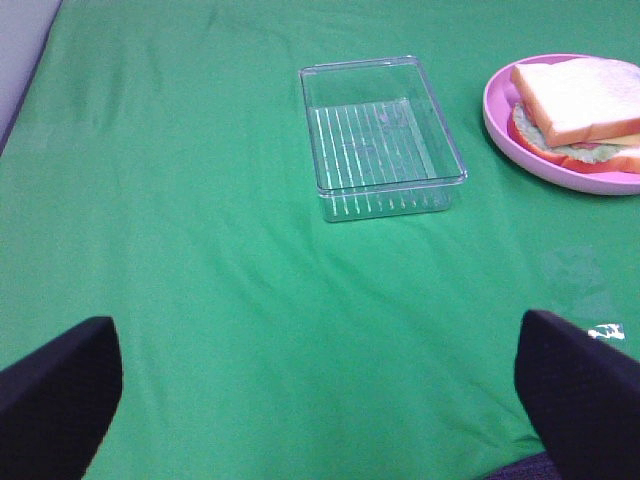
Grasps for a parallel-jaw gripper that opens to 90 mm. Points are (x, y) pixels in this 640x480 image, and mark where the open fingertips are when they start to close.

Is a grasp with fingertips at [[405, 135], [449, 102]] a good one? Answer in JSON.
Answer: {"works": true}

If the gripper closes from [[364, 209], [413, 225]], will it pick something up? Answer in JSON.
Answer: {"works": false, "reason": "finger_hits_object"}

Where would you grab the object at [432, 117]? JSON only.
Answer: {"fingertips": [[407, 135], [458, 132]]}

